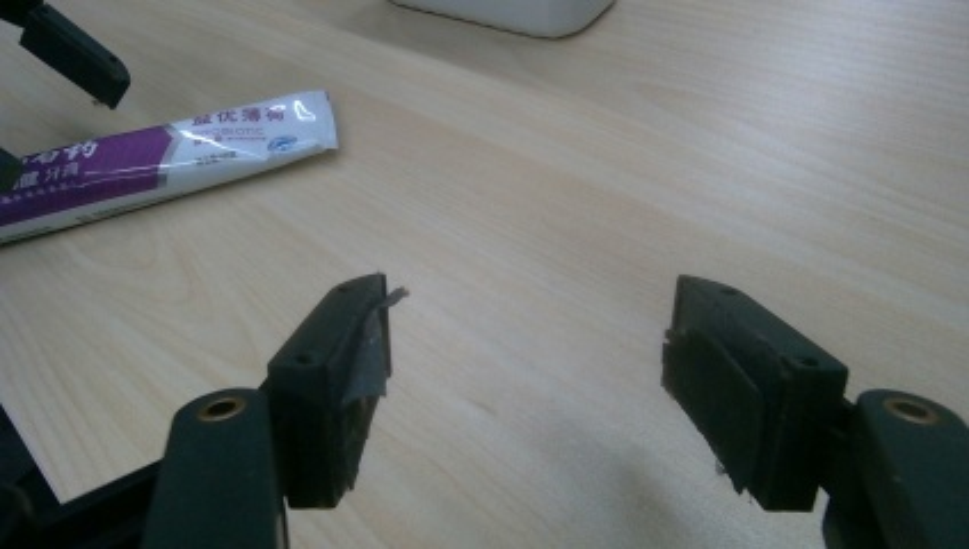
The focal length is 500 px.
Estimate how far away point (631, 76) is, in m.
0.232
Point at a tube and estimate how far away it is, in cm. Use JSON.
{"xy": [106, 177], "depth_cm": 21.0}
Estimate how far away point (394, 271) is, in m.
0.182
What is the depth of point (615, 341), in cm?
15.3
